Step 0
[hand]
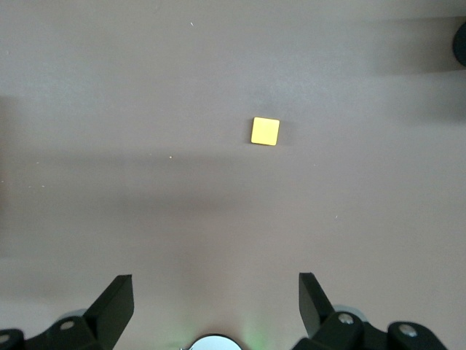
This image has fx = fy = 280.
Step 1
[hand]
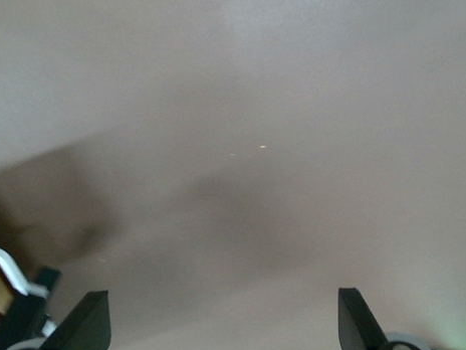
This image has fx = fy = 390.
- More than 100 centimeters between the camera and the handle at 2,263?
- no
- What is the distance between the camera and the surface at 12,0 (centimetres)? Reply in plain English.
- I'd say 51.0 centimeters.
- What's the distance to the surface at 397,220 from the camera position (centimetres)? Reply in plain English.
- Close to 60.9 centimeters.
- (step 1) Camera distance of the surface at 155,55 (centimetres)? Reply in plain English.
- 53.1 centimeters from the camera.
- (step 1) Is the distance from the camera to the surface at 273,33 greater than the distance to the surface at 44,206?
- no
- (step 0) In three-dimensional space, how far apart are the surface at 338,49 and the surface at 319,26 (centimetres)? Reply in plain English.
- About 6.0 centimeters.
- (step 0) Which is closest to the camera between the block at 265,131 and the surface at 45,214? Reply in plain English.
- The block at 265,131, I think.
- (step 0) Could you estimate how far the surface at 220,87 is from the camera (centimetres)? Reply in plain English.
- Around 58.7 centimeters.
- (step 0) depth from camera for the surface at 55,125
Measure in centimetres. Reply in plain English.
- Roughly 62.4 centimeters.
